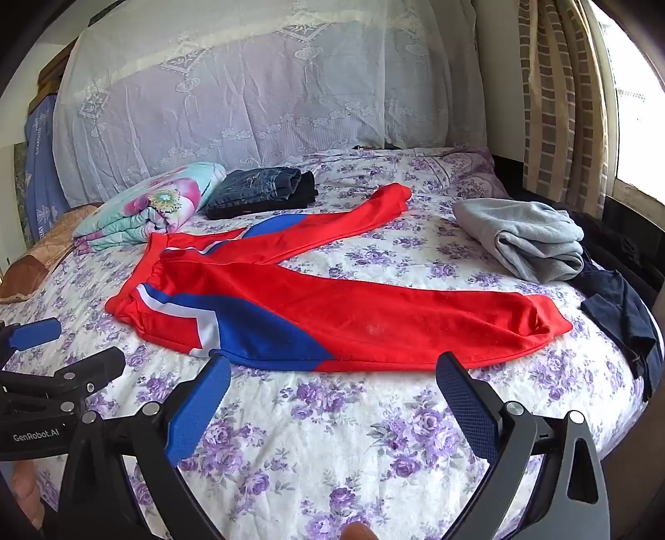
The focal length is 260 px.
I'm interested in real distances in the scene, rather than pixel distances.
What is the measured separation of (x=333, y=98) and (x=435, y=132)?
394 mm

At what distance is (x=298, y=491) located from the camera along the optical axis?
12.9cm

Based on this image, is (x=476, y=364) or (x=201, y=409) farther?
(x=476, y=364)

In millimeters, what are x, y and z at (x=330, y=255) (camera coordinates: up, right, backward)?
(45, -5, -410)

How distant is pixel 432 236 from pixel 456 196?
0.363 m

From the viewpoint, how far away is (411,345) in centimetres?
24.3

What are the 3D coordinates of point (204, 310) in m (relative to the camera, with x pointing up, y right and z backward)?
(-0.033, -0.162, -0.293)

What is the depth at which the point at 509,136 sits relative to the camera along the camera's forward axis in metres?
0.687

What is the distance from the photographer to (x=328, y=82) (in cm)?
67.2

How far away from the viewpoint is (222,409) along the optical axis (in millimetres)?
185

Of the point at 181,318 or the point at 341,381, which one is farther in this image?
the point at 181,318

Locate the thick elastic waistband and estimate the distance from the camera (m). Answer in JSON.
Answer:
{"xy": [124, 299], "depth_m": 0.285}

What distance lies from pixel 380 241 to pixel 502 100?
2.835 feet

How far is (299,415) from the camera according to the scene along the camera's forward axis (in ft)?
0.599

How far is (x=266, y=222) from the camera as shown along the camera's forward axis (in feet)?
1.658

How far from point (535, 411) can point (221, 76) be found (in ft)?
3.733

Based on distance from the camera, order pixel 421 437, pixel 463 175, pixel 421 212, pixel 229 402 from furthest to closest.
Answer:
1. pixel 463 175
2. pixel 421 212
3. pixel 229 402
4. pixel 421 437

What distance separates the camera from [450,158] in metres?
0.749
